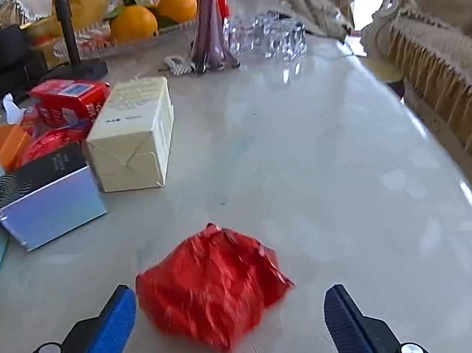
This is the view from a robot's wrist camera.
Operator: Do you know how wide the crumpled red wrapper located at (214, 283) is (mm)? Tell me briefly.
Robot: It's about 54 mm across.
